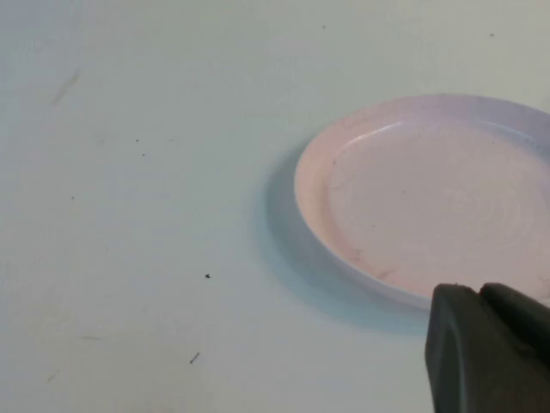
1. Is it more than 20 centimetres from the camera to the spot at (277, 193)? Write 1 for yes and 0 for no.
1
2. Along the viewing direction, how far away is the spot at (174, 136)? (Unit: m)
0.387 metres
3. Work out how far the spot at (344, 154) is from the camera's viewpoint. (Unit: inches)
13.8 inches
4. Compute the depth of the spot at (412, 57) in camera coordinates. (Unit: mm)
449 millimetres
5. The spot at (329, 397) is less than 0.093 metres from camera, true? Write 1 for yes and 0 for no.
0
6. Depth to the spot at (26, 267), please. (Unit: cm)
29.9 centimetres
